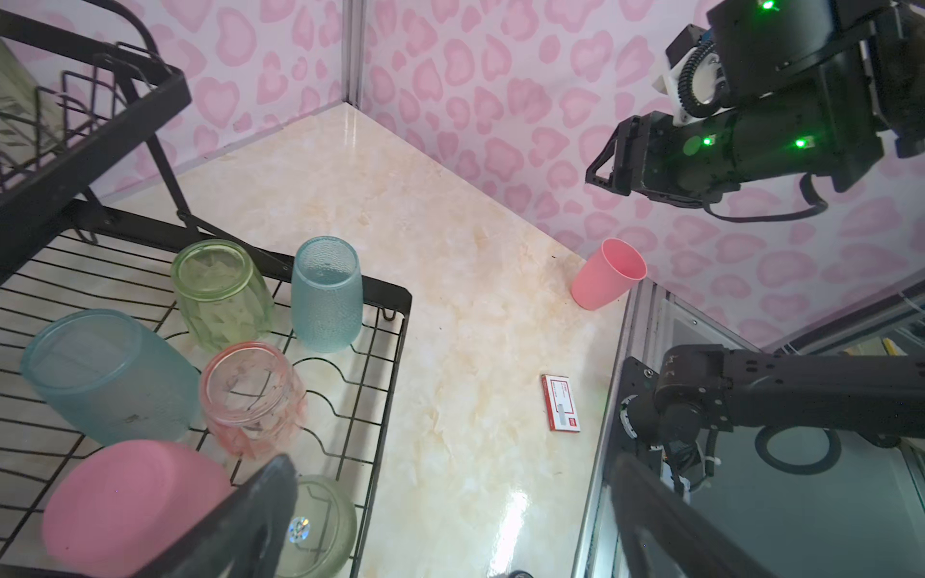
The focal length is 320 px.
If the rack at (85, 256) had to be moved to sit on the centre marker, should it go left or right?
[a] left
[b] right
b
Suppose two copies of the opaque pink cup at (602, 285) slid sideways at the same speed in opposite directions. Which way, left or right, is the one that exits the photo first going?
[a] left
[b] right
b
